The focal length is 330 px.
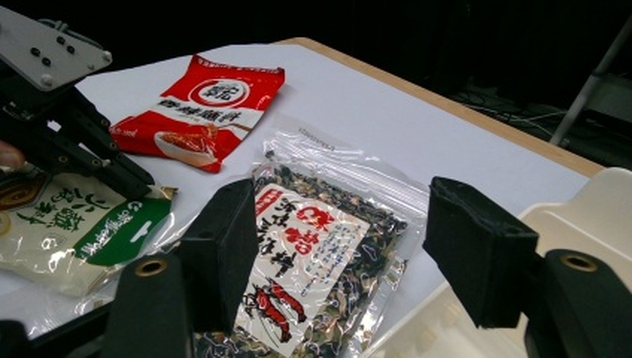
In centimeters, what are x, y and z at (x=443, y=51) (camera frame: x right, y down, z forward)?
(60.7, -60.6, 153.2)

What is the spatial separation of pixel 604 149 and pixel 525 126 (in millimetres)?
358

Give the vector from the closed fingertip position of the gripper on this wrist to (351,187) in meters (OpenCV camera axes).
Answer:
(0.024, 0.001, 0.186)

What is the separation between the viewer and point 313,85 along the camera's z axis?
487 millimetres

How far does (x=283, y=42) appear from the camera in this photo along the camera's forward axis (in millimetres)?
672

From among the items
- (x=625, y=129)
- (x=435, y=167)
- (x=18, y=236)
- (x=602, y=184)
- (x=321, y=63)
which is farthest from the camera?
(x=625, y=129)

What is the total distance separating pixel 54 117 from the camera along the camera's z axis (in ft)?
0.832

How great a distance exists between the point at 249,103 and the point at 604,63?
1.513m

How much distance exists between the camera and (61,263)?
23.7 centimetres

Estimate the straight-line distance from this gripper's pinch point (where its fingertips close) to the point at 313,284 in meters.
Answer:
0.126

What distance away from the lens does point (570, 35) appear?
1613mm

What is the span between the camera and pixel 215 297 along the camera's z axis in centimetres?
6.9

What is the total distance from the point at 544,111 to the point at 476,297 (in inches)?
87.96

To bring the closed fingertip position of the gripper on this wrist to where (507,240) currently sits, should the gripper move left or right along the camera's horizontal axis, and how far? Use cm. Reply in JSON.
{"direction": "right", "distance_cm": 3.1}

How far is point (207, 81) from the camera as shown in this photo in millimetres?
458

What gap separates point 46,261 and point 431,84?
1713 millimetres

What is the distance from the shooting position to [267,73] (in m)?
0.460

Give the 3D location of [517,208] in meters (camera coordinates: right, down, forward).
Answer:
(0.192, 0.027, 0.305)

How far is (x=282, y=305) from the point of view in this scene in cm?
20.7

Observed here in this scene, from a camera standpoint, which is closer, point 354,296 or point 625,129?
point 354,296

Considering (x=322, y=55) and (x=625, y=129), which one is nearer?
(x=322, y=55)

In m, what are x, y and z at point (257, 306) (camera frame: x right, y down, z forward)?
(-0.037, 0.081, 0.206)

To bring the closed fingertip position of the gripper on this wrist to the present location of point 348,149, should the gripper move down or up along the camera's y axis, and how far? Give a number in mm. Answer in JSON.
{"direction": "up", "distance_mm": 36}

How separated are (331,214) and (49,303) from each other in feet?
0.683

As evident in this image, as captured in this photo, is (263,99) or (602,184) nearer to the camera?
(602,184)

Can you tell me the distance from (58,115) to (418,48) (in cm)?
157.4

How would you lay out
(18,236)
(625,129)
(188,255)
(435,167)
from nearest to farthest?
(188,255), (18,236), (435,167), (625,129)
